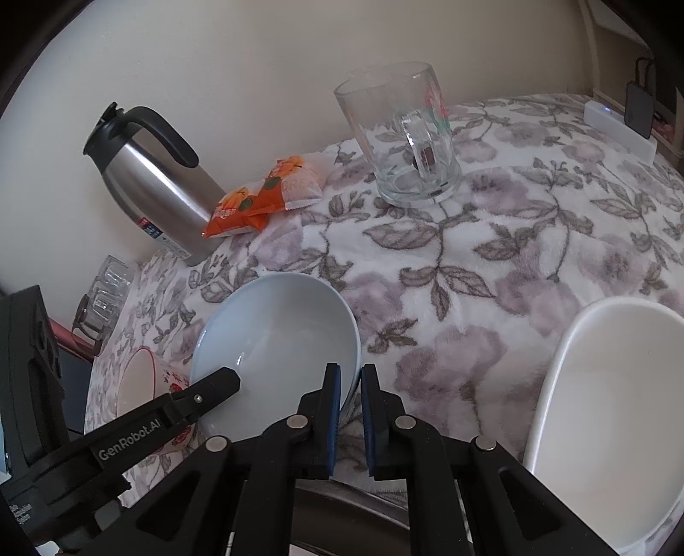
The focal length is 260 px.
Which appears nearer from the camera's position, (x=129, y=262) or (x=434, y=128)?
(x=434, y=128)

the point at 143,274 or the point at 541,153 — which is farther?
the point at 143,274

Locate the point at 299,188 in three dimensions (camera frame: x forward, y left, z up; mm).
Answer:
(259, 51, 120)

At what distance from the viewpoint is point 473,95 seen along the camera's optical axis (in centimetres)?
27.4

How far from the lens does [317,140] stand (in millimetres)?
356

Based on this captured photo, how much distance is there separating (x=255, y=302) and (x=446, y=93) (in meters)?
0.393

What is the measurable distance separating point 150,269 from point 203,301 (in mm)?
326

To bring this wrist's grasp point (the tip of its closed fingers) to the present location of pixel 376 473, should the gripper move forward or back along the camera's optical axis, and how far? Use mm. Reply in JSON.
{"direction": "back", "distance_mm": 68}

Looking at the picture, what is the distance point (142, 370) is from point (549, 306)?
347 mm

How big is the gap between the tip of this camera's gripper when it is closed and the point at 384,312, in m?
0.065

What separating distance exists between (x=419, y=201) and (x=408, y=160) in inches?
1.64

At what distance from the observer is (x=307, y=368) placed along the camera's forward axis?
153 millimetres

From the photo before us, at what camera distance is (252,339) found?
173mm

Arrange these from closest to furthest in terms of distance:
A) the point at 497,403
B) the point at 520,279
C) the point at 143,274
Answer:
the point at 497,403
the point at 520,279
the point at 143,274

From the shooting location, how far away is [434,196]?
0.659ft

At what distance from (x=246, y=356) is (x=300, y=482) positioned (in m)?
0.099

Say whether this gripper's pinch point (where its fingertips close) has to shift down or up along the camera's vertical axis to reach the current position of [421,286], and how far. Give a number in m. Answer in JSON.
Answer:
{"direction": "up", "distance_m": 0.047}

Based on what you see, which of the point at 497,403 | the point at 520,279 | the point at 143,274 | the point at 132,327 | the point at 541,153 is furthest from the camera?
the point at 143,274

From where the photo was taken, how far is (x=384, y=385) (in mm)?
157

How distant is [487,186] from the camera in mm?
189

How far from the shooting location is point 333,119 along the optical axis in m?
0.327

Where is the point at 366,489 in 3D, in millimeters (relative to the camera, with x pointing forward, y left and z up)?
(129, -12, -113)

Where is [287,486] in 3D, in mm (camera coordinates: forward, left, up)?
(51, 14, -44)

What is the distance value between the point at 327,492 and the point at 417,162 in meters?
0.212

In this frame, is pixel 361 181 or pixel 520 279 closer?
pixel 520 279

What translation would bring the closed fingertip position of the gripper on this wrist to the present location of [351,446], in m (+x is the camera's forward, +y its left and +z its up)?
(0.017, -0.002, -0.054)

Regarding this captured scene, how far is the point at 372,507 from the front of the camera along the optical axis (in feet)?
0.253
